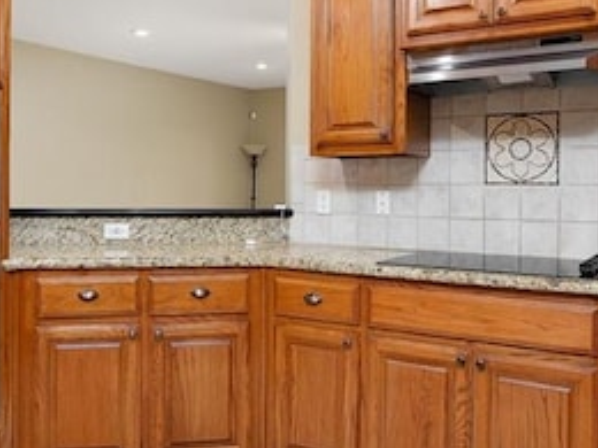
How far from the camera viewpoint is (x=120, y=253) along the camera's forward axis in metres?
2.72

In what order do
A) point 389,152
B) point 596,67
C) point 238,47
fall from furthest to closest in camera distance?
point 238,47 > point 389,152 > point 596,67

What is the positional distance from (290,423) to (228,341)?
1.31 ft

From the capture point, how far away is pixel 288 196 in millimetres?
3378

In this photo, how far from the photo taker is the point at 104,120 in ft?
23.6

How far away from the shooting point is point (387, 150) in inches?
109

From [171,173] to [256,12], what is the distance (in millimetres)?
2940

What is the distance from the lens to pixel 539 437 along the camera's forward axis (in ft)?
7.21

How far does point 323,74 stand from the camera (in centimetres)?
292

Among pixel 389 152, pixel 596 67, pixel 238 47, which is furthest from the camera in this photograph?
pixel 238 47

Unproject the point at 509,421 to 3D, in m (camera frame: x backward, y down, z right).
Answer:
(-2.24, 0.63, 0.67)

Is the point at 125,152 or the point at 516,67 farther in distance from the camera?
the point at 125,152

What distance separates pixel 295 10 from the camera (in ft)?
10.9

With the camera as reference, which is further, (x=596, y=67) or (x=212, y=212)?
(x=212, y=212)

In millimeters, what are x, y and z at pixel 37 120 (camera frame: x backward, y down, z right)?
(-6445, -992, -2495)

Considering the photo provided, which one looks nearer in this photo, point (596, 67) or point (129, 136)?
point (596, 67)

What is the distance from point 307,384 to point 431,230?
2.84ft

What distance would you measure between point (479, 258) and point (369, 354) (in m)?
0.59

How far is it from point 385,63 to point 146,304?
134 centimetres

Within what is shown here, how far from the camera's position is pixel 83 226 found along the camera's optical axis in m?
3.03

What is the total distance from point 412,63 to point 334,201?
0.83 metres

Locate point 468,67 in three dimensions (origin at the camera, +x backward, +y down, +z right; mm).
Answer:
(-2524, -571, 611)

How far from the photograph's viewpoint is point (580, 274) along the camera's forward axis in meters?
2.21
